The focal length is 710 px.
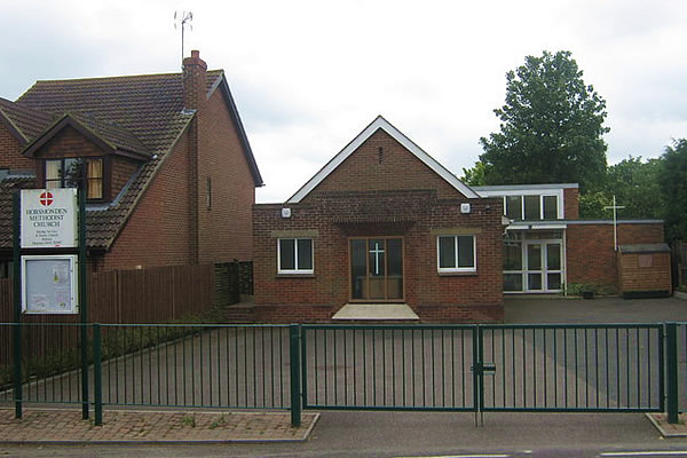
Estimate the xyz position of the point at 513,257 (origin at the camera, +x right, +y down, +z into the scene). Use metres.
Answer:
(7.09, 1.17, 29.75)

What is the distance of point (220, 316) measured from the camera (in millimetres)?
20938

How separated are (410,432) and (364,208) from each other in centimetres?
1257

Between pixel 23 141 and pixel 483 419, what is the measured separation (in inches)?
635

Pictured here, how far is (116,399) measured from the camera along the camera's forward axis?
988 cm

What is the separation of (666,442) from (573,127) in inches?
1767

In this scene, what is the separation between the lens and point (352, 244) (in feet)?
69.0

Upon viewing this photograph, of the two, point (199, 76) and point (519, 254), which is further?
point (519, 254)

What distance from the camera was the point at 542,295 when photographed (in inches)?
1146

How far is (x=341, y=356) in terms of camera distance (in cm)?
1332

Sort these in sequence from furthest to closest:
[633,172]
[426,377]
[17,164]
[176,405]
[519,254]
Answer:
[633,172] > [519,254] > [17,164] > [426,377] > [176,405]

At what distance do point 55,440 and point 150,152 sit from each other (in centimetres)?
1284

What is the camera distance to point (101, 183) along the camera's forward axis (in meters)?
18.3

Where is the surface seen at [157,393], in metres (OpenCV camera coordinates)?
(-2.70, 2.38, 10.35)

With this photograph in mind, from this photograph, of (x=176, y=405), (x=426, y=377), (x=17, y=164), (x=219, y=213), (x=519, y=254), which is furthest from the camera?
(x=519, y=254)

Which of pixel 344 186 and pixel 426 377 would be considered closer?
pixel 426 377

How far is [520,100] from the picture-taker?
5134cm

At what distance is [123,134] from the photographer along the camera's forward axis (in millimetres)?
19656

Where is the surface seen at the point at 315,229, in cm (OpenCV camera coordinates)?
(-82, 2, 2089)

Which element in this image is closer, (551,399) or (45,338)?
(551,399)

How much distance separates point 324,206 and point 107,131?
20.8 feet

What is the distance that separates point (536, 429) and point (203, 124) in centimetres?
1679

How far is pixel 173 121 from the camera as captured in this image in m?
21.5
